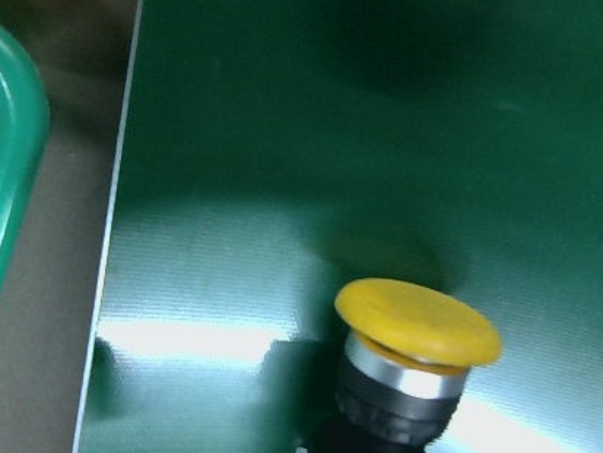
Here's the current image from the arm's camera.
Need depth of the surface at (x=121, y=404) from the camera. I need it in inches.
I'd say 6.6in.
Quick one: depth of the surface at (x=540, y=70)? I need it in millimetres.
The surface at (x=540, y=70) sits about 157mm away.
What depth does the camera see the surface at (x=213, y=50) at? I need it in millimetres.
It's about 149mm away.
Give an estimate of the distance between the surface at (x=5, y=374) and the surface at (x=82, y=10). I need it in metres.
Straight line: 0.123m.
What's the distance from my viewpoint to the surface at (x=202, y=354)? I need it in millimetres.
166mm or so.
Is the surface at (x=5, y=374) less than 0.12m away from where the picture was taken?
No.
